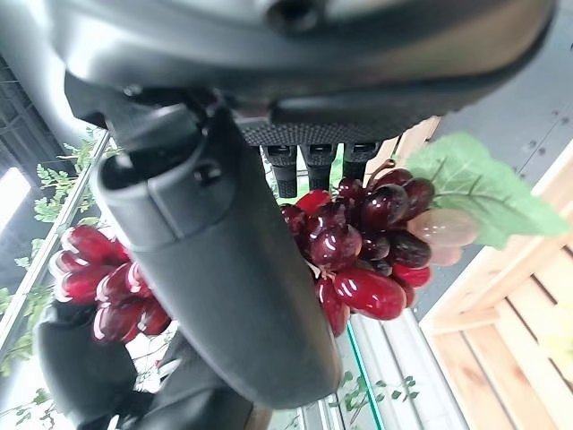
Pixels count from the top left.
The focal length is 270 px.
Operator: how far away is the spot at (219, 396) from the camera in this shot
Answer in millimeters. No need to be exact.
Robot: 126 mm
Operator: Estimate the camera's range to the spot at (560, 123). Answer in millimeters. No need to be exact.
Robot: 344 mm
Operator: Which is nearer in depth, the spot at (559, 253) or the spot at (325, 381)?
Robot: The spot at (325, 381)
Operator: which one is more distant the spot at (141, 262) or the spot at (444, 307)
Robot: The spot at (444, 307)
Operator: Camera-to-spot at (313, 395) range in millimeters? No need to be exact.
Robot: 72 mm
